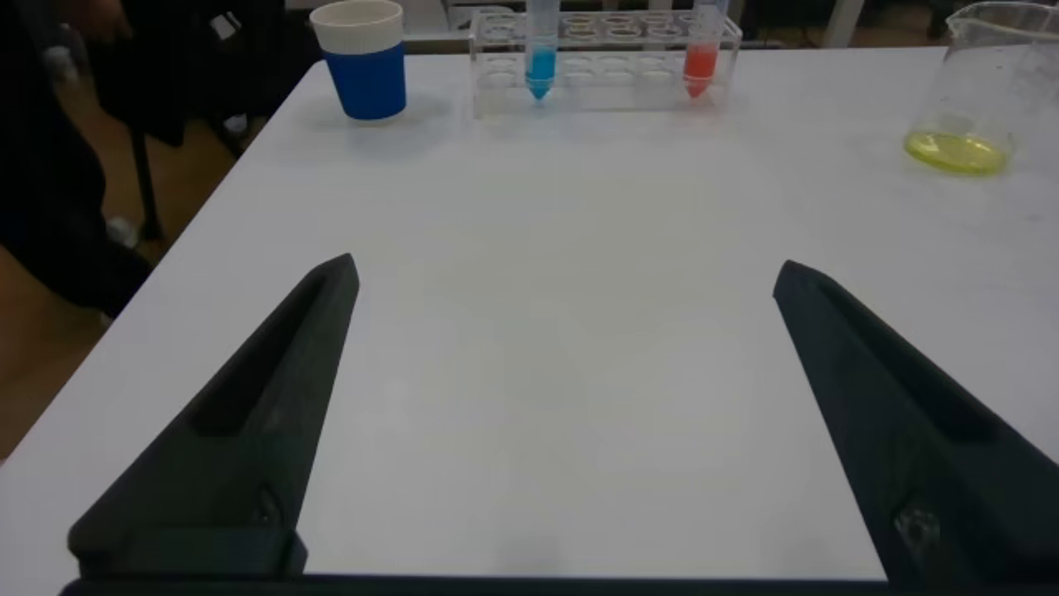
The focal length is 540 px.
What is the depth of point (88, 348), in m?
1.232
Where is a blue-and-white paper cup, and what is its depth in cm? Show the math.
Location: (358, 25)
Edge pixels: (326, 61), (402, 58)
Apparent span = sqrt((402 - 326)**2 + (61 - 58)**2) = 76 px
True span ~ 6.4 cm
Depth = focal length * true span / apparent span = 540 * 6.4 / 76 = 45.5 cm
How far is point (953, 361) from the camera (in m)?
0.286
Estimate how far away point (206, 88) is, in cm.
123.8
